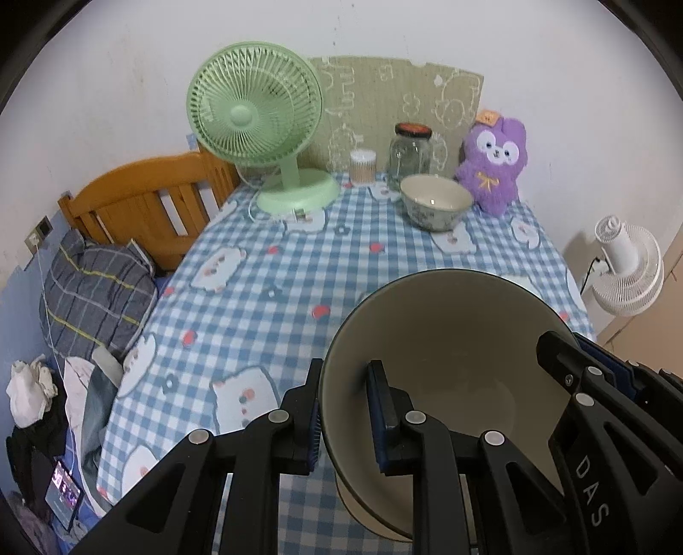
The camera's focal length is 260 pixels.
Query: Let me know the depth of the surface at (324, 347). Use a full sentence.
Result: In this image, the depth of the surface at (324, 347) is roughly 29.3 cm.
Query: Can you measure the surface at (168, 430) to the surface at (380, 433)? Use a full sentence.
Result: The actual distance between the surface at (168, 430) and the surface at (380, 433) is close to 28.4 cm.
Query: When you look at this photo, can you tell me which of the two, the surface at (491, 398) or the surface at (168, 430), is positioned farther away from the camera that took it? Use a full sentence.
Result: Depth comparison of the surface at (491, 398) and the surface at (168, 430): the farther is the surface at (168, 430).
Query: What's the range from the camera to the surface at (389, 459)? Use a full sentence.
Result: Relative to the camera, the surface at (389, 459) sits at a depth of 6.5 cm.
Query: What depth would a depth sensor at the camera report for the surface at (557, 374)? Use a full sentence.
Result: The depth at the surface at (557, 374) is 8.7 cm.
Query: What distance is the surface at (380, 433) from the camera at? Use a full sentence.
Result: In this image, the depth of the surface at (380, 433) is roughly 7.4 cm.
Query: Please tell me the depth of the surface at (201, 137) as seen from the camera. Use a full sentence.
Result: The distance from the camera to the surface at (201, 137) is 31.9 cm.
